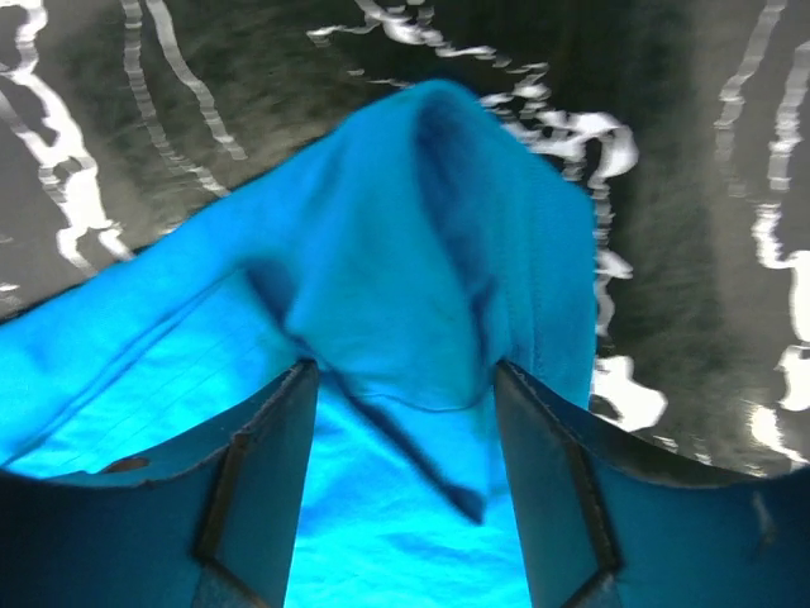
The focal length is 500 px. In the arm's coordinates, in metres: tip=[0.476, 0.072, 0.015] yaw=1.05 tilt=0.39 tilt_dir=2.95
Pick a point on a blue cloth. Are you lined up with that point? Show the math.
Blue cloth: pixel (414, 252)
Going straight down, the gripper lands at: (404, 374)
Error right in the image ≈ 0.003 m
Error up in the image ≈ 0.041 m
Image right, in the arm's axes = (cos(yaw), sin(yaw)) = (cos(1.05), sin(1.05)) = (0.498, 0.867)
Image up, in the arm's axes = (-sin(yaw), cos(yaw)) = (-0.867, 0.498)
Move = error right × image right + error up × image up = 0.003 × (0.498, 0.867) + 0.041 × (-0.867, 0.498) = (-0.034, 0.023) m
New position = tip + move = (0.476, 0.072) + (-0.034, 0.023) = (0.442, 0.095) m
Length of the move = √((-0.034)² + 0.023²) = 0.041 m
Lined up (within 0.02 m)? 0.041 ≥ 0.02, so no
